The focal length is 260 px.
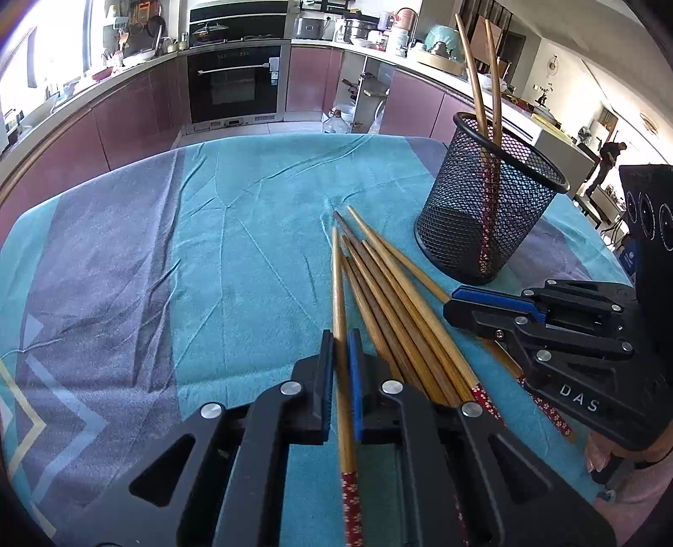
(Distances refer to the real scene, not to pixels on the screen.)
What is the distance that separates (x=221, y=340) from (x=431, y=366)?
107 mm

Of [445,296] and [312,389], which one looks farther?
[445,296]

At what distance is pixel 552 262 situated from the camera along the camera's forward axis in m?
0.208

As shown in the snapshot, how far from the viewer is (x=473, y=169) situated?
0.402 ft

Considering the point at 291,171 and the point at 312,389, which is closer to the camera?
the point at 312,389

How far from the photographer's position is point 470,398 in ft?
0.350

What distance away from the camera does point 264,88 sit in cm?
166.7

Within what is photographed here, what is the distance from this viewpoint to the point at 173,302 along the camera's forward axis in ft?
0.412

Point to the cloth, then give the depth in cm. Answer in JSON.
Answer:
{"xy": [210, 253], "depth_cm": 15.1}

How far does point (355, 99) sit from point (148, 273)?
68.28 inches

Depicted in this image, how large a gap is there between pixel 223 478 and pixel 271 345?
0.076 meters

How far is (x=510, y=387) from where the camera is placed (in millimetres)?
122

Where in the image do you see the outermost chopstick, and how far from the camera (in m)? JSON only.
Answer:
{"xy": [404, 261], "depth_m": 0.166}

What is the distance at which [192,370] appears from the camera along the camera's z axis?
10.6 cm

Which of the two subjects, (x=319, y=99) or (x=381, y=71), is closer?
(x=381, y=71)

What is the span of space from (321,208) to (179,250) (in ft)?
0.354

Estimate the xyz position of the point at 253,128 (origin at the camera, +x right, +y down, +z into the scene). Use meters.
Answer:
(-0.710, -1.196, 1.842)

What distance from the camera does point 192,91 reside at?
1437 mm

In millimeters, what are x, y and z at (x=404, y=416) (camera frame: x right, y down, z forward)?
(19, 42, 64)
